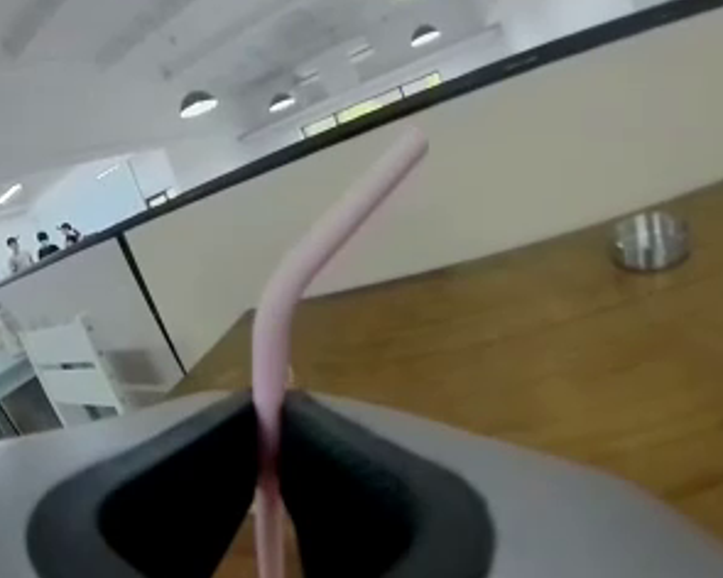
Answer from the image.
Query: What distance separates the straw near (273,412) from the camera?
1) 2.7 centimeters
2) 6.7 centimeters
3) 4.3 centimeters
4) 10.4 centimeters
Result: 4
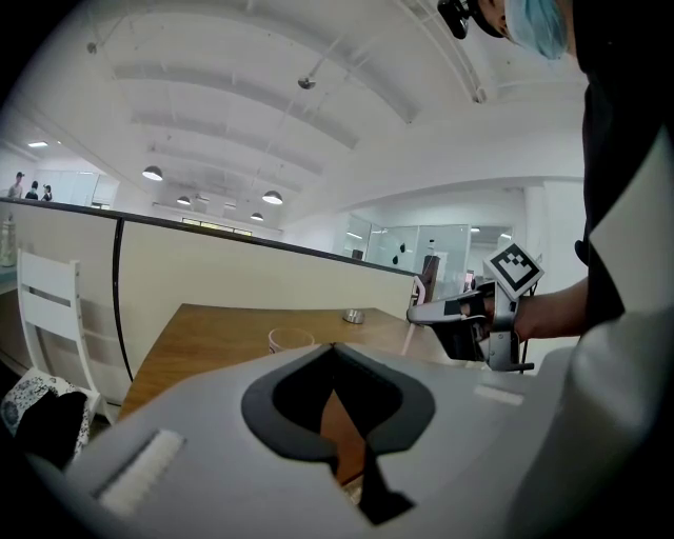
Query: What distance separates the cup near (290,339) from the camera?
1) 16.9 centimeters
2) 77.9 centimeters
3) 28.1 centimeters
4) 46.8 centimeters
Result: 3
